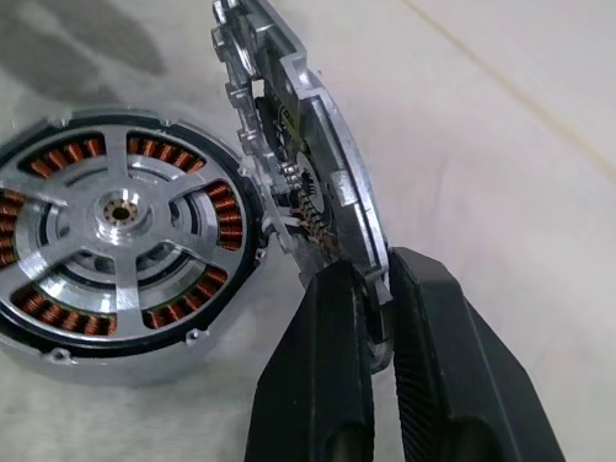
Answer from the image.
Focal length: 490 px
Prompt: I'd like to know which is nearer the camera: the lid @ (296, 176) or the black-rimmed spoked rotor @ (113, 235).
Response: The lid.

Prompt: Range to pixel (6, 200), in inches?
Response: 5.6 in.

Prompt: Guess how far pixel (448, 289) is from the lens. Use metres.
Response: 0.075 m.

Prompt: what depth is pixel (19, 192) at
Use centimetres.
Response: 14.4 cm.

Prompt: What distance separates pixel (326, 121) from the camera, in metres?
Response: 0.088 m.

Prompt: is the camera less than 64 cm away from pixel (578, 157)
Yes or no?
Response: Yes.

